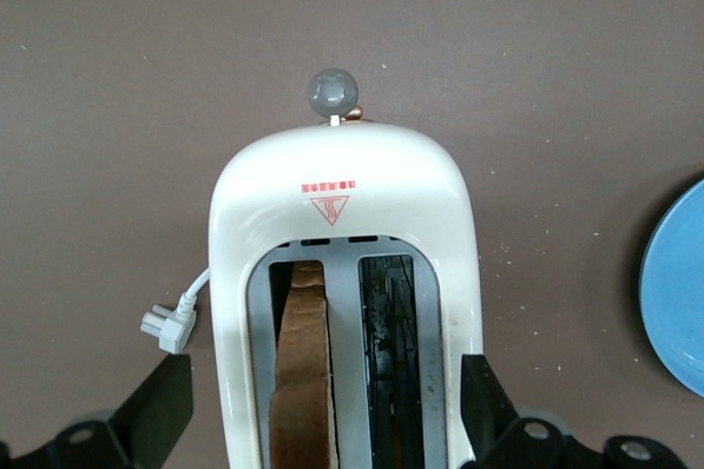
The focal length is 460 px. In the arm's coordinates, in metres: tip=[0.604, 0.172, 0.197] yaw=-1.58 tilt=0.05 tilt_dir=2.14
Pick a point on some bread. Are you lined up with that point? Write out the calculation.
Bread: pixel (302, 364)
Going straight down, the gripper lands at: (332, 341)
Offset right in the picture ≈ -0.010 m
Offset up in the picture ≈ -0.003 m
Picture right, in the arm's axes = (cos(yaw), sin(yaw)) = (cos(-1.58), sin(-1.58)) = (-0.009, -1.000)
Picture up, in the arm's axes = (-sin(yaw), cos(yaw)) = (1.000, -0.009)
Move = offset right · picture right + offset up · picture up = -0.010 · (-0.009, -1.000) + (-0.003) · (1.000, -0.009) = (-0.003, 0.010) m
New position = tip + move = (0.604, 0.172) + (-0.003, 0.010) = (0.601, 0.182) m
Distance to move = √((-0.003)² + 0.010²) = 0.010 m
Lined up (within 0.02 m)? 0.010 < 0.02, so yes
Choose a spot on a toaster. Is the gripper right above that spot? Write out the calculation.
Toaster: pixel (343, 294)
Going straight down, the gripper lands at: (332, 341)
Offset right in the picture ≈ 0.003 m
Offset up in the picture ≈ 0.009 m
Picture right, in the arm's axes = (cos(yaw), sin(yaw)) = (cos(-1.58), sin(-1.58)) = (-0.009, -1.000)
Picture up, in the arm's axes = (-sin(yaw), cos(yaw)) = (1.000, -0.009)
Move = offset right · picture right + offset up · picture up = 0.003 · (-0.009, -1.000) + 0.009 · (1.000, -0.009) = (0.009, -0.003) m
New position = tip + move = (0.604, 0.172) + (0.009, -0.003) = (0.613, 0.169) m
Distance to move = √(0.009² + (-0.003)²) = 0.009 m
Lined up (within 0.02 m)? 0.009 < 0.02, so yes
